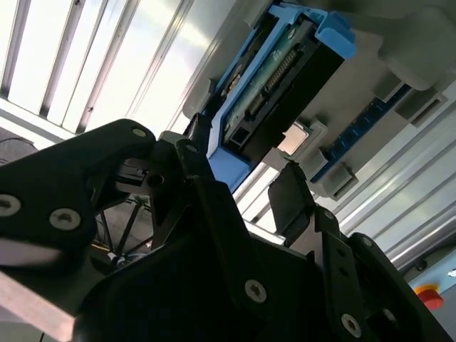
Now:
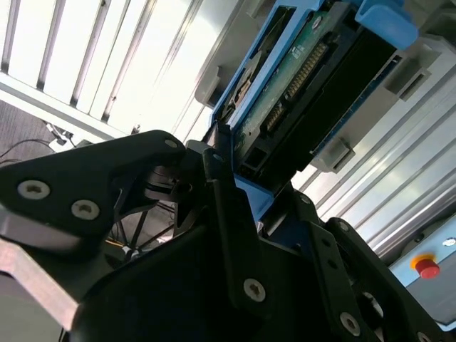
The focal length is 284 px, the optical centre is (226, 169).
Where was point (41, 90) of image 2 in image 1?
[6, 98]
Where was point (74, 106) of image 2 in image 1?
[44, 117]
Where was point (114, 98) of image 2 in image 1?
[91, 109]
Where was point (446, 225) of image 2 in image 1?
[452, 254]
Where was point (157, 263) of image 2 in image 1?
on the gripper
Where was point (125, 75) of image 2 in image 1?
[103, 84]
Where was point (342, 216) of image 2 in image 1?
hidden
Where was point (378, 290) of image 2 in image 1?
on the gripper
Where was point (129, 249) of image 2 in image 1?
[114, 255]
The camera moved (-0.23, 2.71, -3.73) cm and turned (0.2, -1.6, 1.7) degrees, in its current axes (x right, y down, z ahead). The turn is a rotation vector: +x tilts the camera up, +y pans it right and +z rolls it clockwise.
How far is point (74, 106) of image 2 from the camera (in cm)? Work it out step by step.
Same point in image 1: (44, 117)
Lens distortion: small
Corrected for the turn = (44, 117) rotated by (-0.2, 1.6, -1.7) degrees = (54, 124)
Parallax in x = 54 - 74 = -20 px
Pixels from centre = 54 - 226 = -172 px
Depth = (focal length × move right - pixels from centre × move ahead) / parallax = (284 × (-0.23) - (-172) × (-3.73)) / (-20) = (-65.32 - 641.56) / (-20) = -706.88 / (-20) = 35.3 cm
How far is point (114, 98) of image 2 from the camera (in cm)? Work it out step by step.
Same point in image 1: (91, 109)
Lens distortion: small
Corrected for the turn = (91, 109) rotated by (-0.2, 1.6, -1.7) degrees = (99, 115)
Parallax in y = 115 - 98 = 17 px
Pixels from centre = 115 - 169 = -54 px
Depth = (focal length × move down - pixels from centre × move ahead) / parallax = (284 × 2.71 - (-54) × (-3.73)) / 17 = (769.64 - 201.42) / 17 = 568.22 / 17 = 33.4 cm
